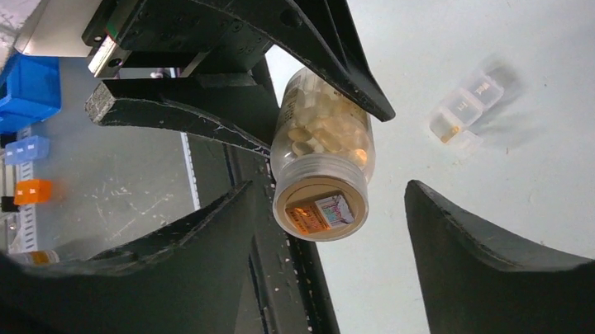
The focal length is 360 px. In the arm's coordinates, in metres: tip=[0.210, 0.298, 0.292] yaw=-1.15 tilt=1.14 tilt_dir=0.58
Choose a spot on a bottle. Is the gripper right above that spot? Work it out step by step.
Bottle: at (322, 148)
Spot straight below the gripper: (330, 186)
Offset right in the picture ≈ -0.003 m
Offset up in the picture ≈ 0.016 m
Picture right, in the arm's axes = (cos(yaw), sin(yaw)) = (cos(-1.15), sin(-1.15)) = (0.408, -0.913)
Picture up, in the arm's axes = (-sin(yaw), cos(yaw)) = (0.913, 0.408)
Move = offset right × picture right + offset up × picture up = -0.003 × (0.408, -0.913) + 0.016 × (0.913, 0.408) = (0.013, 0.009) m
Target = tip + move = (0.210, 0.298) + (0.013, 0.009) = (0.223, 0.307) m
Distance to move = √(0.013² + 0.009²) = 0.016 m
Lined up (within 0.02 m)? 0.016 < 0.02, so yes
